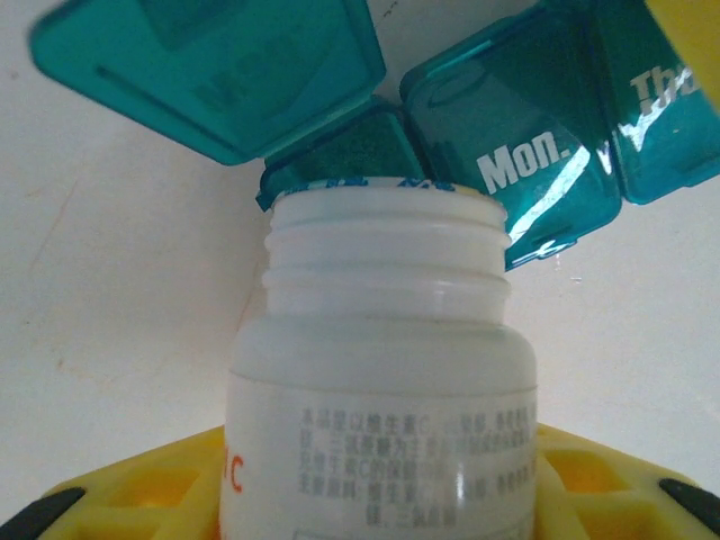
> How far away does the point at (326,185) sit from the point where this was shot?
The point at (326,185) sits about 6 centimeters away.
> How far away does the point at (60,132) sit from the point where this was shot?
The point at (60,132) sits about 9 centimeters away.
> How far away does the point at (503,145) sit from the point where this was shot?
The point at (503,145) sits about 7 centimeters away.
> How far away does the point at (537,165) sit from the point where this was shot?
The point at (537,165) sits about 7 centimeters away.
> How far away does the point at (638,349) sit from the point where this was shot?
The point at (638,349) sits about 13 centimeters away.
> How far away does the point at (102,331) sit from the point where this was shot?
The point at (102,331) sits about 11 centimeters away.
